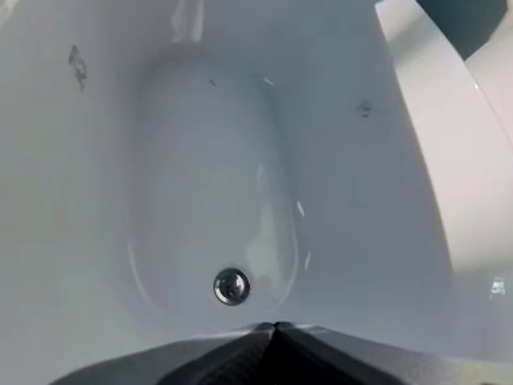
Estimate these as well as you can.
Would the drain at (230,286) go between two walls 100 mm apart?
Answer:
yep
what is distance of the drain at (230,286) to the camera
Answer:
about 390 mm
